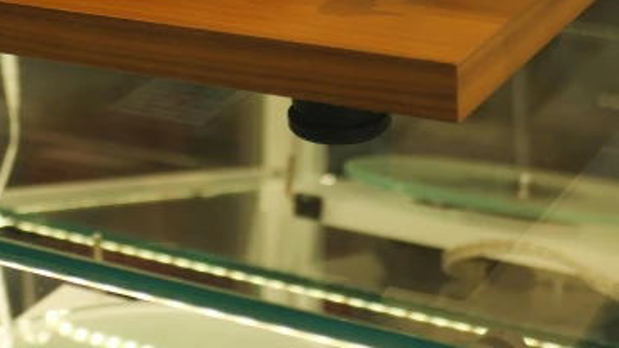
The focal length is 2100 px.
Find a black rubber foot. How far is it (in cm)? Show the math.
Position in the image: (334, 124)
Opposite edges: (287, 119), (389, 128)
Size in the image = sqrt((389 - 287)^2 + (128 - 119)^2) = 102 px
True size ≈ 5.7 cm
Depth = focal length * true size / size in the image = 2100 * 5.7 / 102 = 117.4 cm
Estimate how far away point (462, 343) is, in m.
1.067
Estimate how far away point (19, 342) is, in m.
1.714
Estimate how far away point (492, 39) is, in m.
1.067
